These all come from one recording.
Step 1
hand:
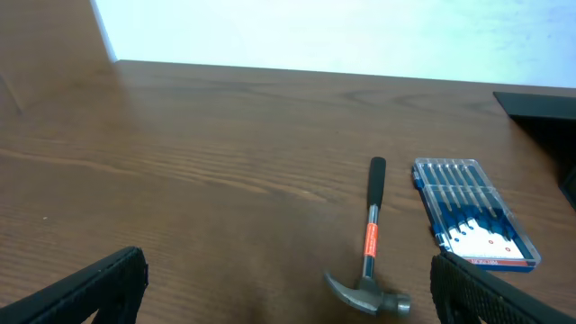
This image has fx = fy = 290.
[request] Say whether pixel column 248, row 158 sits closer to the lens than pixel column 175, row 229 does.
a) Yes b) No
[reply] b)
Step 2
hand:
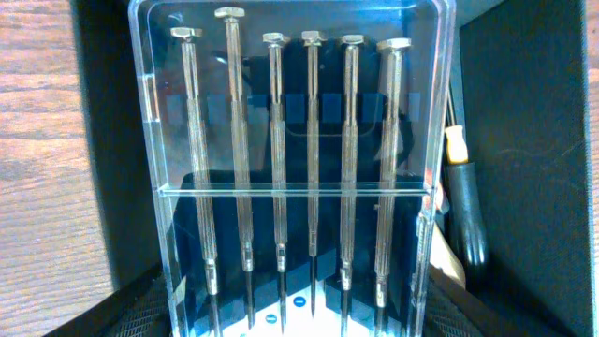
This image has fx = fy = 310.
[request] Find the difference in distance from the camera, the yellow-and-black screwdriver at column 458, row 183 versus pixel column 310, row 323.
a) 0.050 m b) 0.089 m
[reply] b)
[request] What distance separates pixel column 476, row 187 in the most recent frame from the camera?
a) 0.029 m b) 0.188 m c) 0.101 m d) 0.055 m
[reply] b)
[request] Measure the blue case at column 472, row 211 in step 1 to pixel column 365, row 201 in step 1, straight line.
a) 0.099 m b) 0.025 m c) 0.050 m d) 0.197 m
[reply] a)
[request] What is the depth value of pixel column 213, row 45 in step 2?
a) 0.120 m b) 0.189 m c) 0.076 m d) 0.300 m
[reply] c)
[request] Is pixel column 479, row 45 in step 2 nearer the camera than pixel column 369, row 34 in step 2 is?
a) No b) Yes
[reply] a)
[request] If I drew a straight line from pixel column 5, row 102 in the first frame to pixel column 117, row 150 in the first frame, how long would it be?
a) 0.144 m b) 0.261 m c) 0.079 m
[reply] b)
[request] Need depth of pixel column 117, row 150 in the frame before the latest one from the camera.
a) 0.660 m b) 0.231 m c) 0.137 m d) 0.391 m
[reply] d)
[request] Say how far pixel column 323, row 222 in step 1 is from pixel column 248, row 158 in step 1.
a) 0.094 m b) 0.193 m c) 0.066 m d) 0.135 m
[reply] d)
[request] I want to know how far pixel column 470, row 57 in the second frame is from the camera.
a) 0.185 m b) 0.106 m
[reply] a)
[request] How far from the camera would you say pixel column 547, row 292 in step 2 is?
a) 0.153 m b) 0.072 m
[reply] a)
